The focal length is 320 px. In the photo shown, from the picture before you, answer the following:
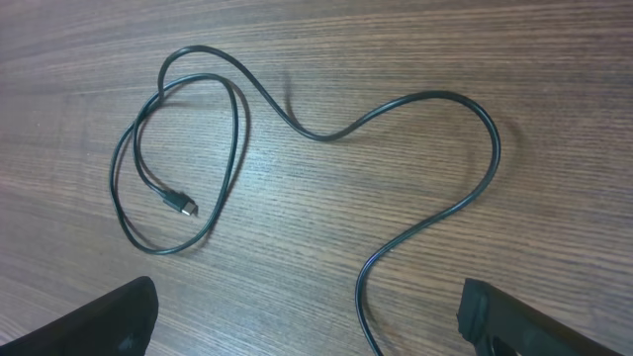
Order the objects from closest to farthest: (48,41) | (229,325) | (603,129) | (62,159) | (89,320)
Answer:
(89,320)
(603,129)
(229,325)
(62,159)
(48,41)

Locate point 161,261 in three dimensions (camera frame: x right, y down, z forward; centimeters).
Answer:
(-11.1, 6.2, 23.4)

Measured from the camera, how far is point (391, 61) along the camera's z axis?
0.18 meters

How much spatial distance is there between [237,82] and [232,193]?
0.251 ft

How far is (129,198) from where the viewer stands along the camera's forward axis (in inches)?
9.99

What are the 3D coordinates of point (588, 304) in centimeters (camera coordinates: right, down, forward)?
(11.8, 5.4, 13.6)

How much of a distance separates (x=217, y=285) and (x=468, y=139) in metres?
0.18

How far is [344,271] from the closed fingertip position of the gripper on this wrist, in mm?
89

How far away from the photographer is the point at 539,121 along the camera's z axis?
0.490 feet

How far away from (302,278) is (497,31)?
16.9 centimetres

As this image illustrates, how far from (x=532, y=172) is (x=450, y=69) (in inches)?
2.55

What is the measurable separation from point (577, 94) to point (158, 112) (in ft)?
0.86

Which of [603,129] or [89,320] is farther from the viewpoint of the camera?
[603,129]

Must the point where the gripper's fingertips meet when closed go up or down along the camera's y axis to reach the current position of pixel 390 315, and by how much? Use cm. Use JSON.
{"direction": "down", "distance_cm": 3.8}

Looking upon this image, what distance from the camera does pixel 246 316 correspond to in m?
0.20

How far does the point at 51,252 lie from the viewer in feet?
0.94

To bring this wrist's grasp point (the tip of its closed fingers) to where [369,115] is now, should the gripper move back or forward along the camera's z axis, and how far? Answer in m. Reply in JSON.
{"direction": "forward", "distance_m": 0.062}

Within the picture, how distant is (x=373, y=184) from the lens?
0.583 feet

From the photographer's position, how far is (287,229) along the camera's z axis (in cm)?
19.6

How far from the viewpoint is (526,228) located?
148mm

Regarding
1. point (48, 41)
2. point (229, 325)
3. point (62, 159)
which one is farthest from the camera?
point (48, 41)

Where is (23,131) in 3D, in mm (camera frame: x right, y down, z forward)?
(-296, -47, 324)

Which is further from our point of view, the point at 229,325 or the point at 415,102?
the point at 229,325

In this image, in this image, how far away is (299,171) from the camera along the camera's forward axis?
0.20 m

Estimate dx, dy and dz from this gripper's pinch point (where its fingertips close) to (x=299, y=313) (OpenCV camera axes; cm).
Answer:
(-0.8, 4.6, 9.4)

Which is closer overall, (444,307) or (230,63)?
(444,307)
